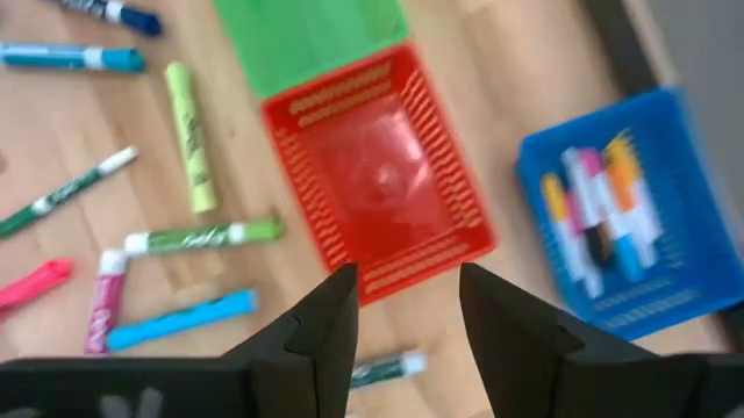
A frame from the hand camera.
- Someone behind the camera has a finger on the blue dry-erase marker at (238, 303). Should I tell them to slide it left or right to reach the red marker at (48, 278)?
(a) right
(b) left
- b
- If this photo were rotated 180 degrees, would the red marker at (48, 278) end up right of centre?
(a) yes
(b) no
- a
